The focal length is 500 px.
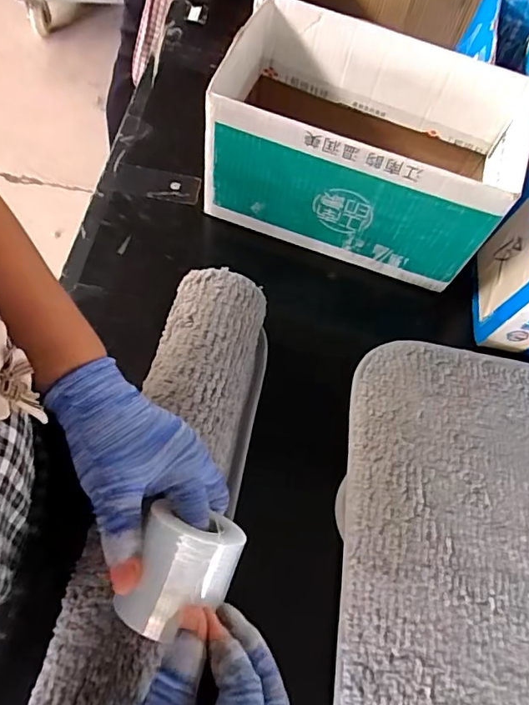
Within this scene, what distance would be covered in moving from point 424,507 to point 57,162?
169.1 centimetres

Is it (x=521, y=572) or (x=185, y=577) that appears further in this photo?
(x=521, y=572)

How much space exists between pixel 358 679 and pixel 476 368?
29.6cm

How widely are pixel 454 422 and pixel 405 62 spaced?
14.85 inches

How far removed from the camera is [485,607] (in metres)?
0.409

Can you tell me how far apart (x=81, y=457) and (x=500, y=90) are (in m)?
0.534

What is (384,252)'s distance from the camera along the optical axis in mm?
541

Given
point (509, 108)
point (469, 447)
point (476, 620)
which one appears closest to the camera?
point (476, 620)

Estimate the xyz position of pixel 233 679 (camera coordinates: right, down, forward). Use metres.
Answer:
(-0.016, 0.171, 0.274)

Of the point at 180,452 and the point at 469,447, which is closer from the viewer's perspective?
the point at 180,452

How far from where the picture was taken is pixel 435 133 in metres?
0.557

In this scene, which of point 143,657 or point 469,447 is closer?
point 143,657

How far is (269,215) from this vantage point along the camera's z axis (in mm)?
548

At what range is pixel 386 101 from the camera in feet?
1.808

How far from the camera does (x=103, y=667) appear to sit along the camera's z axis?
1.096 feet

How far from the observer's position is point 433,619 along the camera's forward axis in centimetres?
40.4

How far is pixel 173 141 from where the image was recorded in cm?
67.0

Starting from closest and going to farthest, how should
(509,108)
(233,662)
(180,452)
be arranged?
(233,662) → (180,452) → (509,108)

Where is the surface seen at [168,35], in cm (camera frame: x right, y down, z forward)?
(-13.7, -46.2, 71.1)

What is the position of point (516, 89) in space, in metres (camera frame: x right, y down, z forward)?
(0.265, -0.277, 0.508)

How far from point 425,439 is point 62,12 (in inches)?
90.74

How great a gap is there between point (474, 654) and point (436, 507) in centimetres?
10.9

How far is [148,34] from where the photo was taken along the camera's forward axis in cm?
110.0
